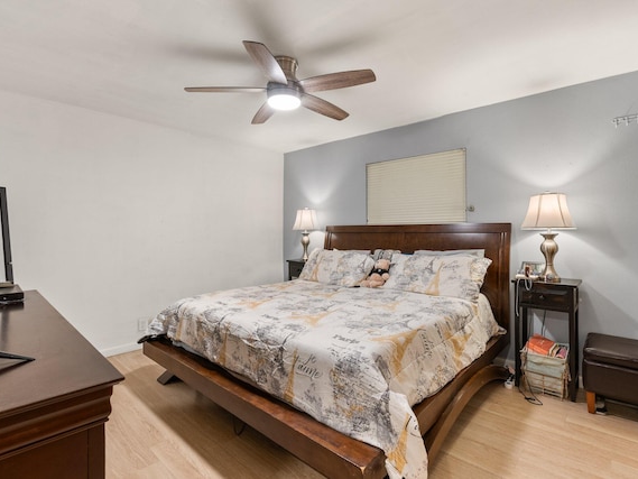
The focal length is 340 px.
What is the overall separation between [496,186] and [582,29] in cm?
139

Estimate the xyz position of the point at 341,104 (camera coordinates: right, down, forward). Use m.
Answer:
(0.21, -1.25, 3.16)

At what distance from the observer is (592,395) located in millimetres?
2283

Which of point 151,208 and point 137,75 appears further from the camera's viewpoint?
point 151,208

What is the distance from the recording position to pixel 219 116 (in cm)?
345

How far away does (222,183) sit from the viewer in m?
4.31

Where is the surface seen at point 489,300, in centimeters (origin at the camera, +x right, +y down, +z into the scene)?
(156, 55, 307)

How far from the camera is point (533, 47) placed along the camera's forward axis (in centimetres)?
216

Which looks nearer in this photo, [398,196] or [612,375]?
[612,375]

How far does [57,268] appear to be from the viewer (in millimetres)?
3151

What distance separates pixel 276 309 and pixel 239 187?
8.38 feet

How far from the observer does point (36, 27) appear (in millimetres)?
1991

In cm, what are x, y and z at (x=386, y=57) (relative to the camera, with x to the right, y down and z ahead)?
(45, -122, 228)

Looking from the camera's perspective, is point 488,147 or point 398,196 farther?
point 398,196

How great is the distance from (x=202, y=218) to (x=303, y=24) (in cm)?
274

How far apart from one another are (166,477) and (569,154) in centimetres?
356

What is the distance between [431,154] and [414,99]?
725mm

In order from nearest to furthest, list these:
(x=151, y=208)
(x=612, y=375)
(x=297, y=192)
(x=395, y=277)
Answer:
(x=612, y=375) < (x=395, y=277) < (x=151, y=208) < (x=297, y=192)

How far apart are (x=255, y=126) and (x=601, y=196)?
325 cm

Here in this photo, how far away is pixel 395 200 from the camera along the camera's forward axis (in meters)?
3.83

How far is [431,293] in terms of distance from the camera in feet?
9.23

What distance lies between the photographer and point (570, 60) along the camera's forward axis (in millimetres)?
2316

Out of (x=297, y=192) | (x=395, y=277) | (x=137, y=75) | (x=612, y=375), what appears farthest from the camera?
(x=297, y=192)
